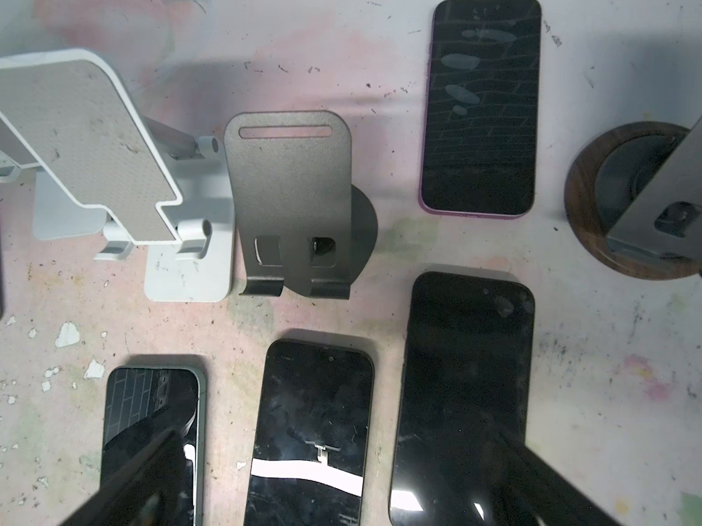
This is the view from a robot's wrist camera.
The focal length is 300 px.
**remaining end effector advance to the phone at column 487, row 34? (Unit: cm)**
Approx. 19.4 cm.

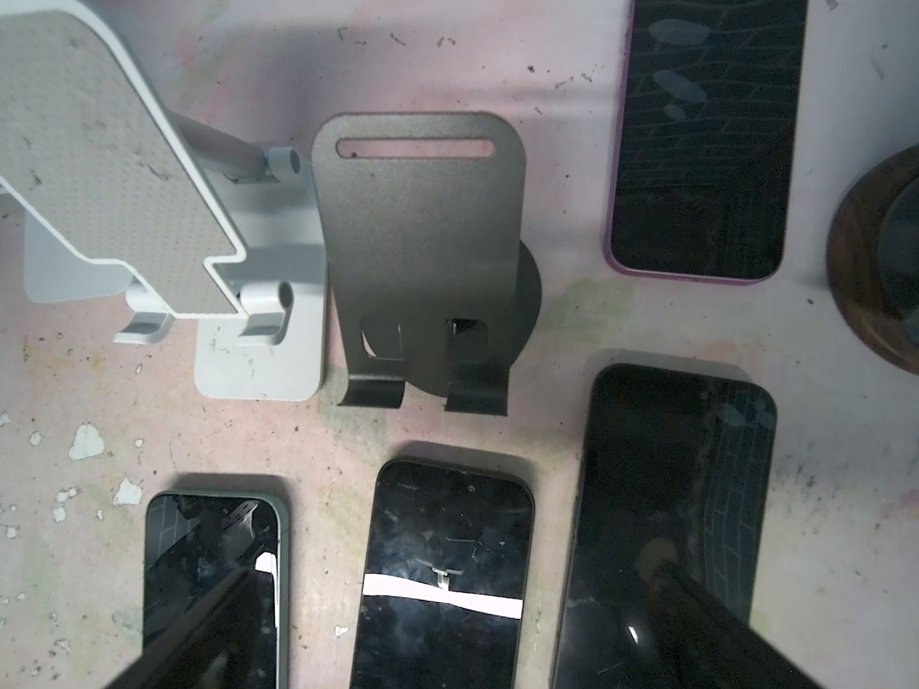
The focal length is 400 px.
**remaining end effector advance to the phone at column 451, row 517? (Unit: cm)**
Approx. 6.6 cm.

